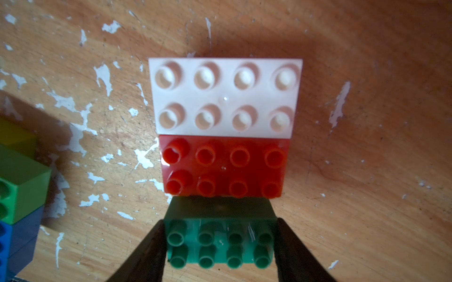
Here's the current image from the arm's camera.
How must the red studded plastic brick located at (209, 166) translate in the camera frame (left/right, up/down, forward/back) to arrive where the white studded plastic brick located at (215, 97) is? 0.4 centimetres to the right; 3.2 centimetres up; 1.0 centimetres back
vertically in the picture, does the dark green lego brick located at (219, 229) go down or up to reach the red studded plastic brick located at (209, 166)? up
